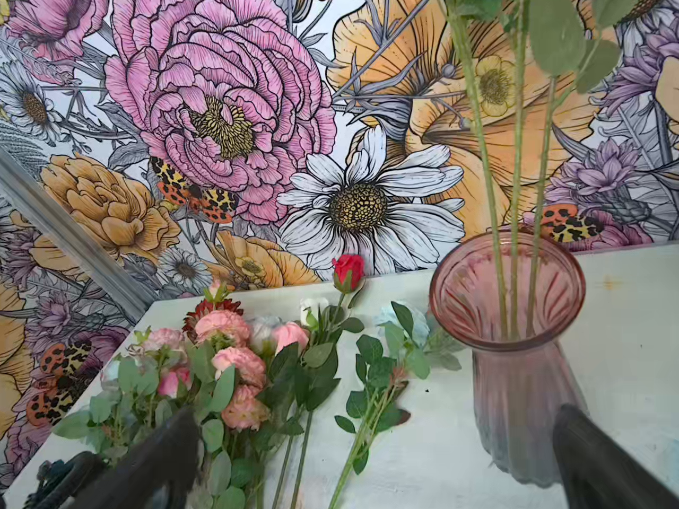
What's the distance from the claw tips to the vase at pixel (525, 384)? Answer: about 20.4 cm
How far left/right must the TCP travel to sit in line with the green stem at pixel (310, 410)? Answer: left by 8.6 cm
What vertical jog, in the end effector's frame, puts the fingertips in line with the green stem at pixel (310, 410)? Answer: down by 33.2 cm
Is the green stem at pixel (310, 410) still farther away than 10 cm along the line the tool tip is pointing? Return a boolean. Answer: true
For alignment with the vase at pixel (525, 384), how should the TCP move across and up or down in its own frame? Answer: right by 10.8 cm; down by 12.6 cm
